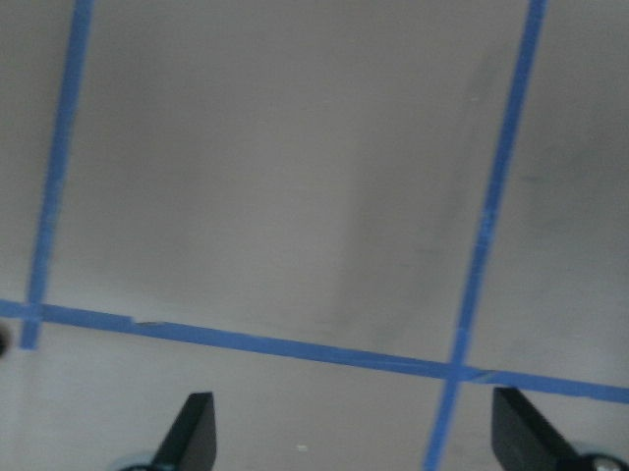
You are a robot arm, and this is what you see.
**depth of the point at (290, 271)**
26.4 centimetres from the camera.

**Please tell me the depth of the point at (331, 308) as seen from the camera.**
About 26.7 centimetres.

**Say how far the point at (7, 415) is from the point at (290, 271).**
It comes to 18.3 centimetres.

